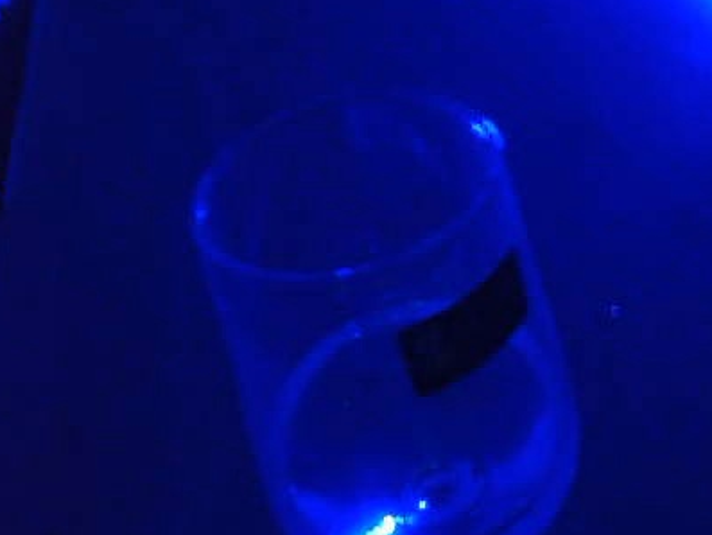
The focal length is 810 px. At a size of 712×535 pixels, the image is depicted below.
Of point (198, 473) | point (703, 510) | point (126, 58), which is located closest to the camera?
point (703, 510)

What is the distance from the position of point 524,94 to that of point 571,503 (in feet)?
1.082

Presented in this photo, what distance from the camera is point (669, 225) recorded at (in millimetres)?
438

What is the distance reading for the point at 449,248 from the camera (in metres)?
0.130

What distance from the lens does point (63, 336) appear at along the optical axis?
1.669ft

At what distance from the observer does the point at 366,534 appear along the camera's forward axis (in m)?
0.168

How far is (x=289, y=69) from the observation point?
69.6 cm

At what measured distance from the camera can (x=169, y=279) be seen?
523 millimetres

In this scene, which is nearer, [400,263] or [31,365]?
[400,263]

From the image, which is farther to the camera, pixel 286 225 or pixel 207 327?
pixel 207 327

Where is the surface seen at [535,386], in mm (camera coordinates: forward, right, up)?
(162, 36, -24)

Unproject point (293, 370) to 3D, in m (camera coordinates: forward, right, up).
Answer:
(0.148, -0.011, -0.018)

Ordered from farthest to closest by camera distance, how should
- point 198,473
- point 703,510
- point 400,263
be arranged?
point 198,473 > point 703,510 > point 400,263

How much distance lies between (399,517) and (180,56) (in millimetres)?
673

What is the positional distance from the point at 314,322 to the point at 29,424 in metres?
0.370

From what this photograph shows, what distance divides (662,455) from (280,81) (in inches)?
18.09

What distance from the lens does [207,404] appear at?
43.4cm

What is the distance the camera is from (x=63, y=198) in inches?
24.83

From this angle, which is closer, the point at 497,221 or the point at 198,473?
the point at 497,221

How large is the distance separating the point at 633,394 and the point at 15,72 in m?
0.697

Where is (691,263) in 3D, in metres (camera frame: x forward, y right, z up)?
(0.413, 0.177, 0.002)

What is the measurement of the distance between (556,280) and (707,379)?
99mm

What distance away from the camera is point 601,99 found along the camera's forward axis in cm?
54.6
